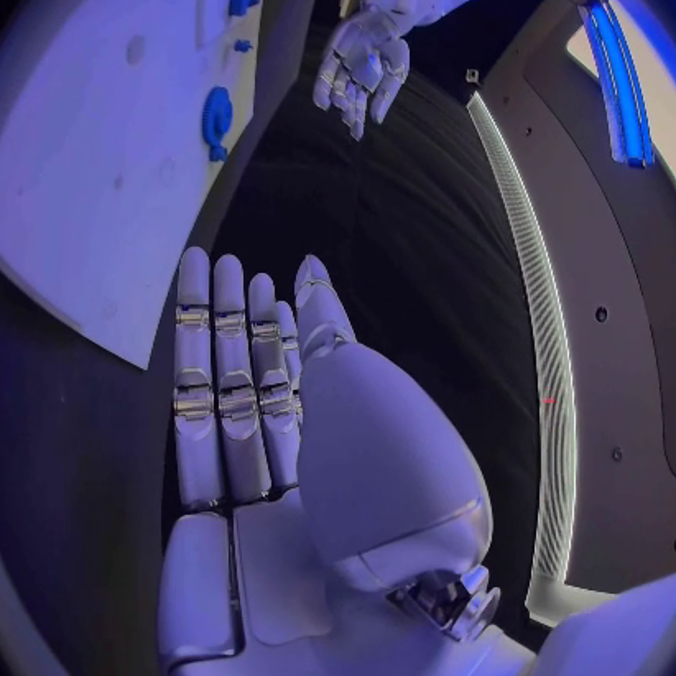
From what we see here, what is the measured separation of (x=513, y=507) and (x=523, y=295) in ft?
3.573

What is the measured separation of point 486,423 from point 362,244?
2.701ft

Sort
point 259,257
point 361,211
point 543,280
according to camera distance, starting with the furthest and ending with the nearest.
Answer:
point 543,280, point 361,211, point 259,257

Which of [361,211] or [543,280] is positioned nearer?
[361,211]

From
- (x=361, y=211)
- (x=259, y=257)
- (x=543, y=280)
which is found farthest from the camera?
(x=543, y=280)

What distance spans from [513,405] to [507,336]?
0.307 m

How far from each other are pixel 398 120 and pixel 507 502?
6.343 ft

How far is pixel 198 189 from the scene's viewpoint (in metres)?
0.252

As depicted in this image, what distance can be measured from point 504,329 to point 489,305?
0.150 m

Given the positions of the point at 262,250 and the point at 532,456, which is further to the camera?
the point at 532,456

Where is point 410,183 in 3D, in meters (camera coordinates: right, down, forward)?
(0.375, -0.657, 1.036)

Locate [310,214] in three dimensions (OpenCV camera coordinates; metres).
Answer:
(-0.107, -0.373, 0.793)

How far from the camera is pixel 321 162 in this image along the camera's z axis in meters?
0.881

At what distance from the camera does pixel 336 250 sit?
788 millimetres

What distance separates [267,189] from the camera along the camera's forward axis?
0.765m

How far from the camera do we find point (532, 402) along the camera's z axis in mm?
987

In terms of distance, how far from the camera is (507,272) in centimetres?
117.6

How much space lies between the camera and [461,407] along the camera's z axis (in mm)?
807

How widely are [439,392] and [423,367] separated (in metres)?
0.106

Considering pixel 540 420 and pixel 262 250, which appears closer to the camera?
pixel 262 250

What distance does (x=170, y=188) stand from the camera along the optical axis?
195 millimetres

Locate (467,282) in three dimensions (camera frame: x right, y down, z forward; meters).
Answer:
(0.648, -0.230, 0.990)

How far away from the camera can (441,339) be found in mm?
847
